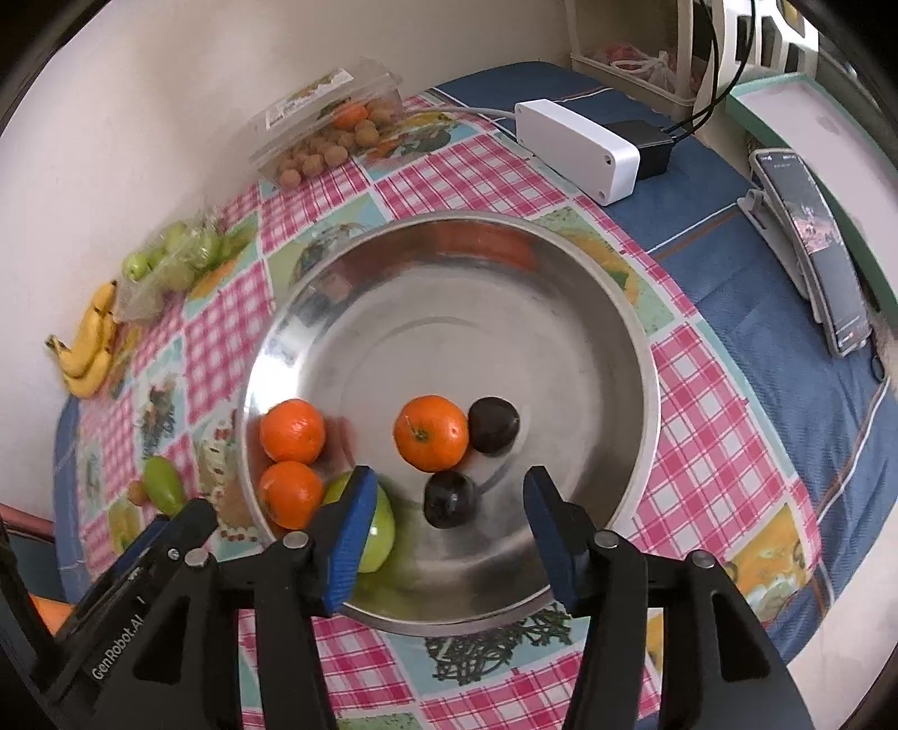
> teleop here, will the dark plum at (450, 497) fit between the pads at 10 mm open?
No.
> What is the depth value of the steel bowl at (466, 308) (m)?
0.203 m.
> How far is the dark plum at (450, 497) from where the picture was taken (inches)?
About 5.8 in from the camera.
